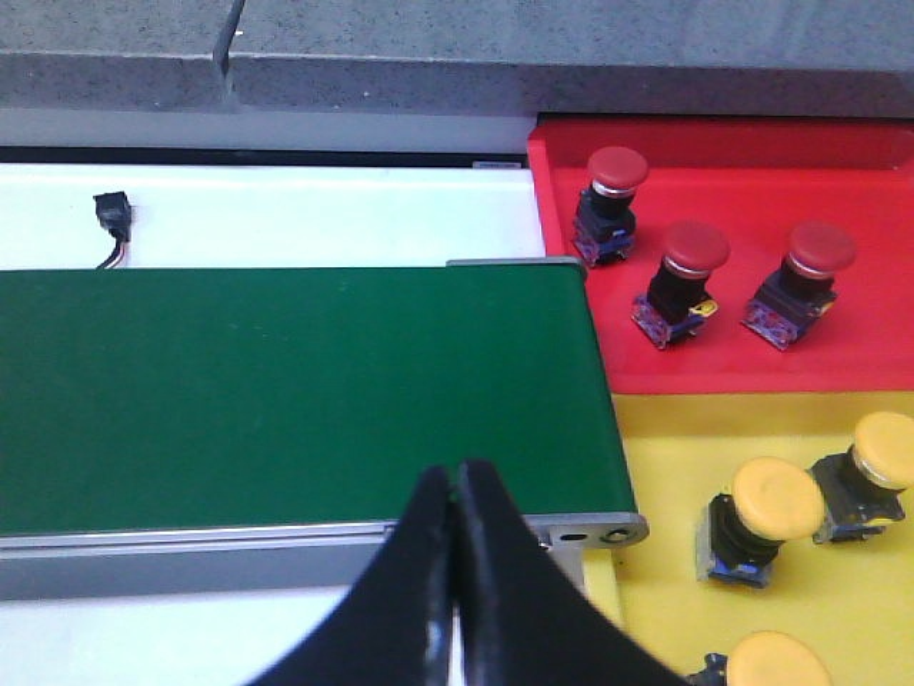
How far ahead of the fingertips is the yellow tray near (843, 599), measured along the gripper's pointing direction, in cm?
Answer: Approximately 18.2cm.
Going 40cm along the direction the fingers point: short of the yellow button near (779, 500) still?
Answer: No
Which way is the yellow button near (779, 500), left or right of the gripper jaws?
Answer: Right, as far as I can tell.
What vertical jog, in the tool frame, puts the fingertips in line with the yellow tray near (843, 599), in cm?
Answer: The yellow tray near (843, 599) is 17.6cm down.
How far to the left or right of where the gripper is pointing is the yellow tray near (843, 599), in cm?
Answer: My estimate is 18.7cm to the right.
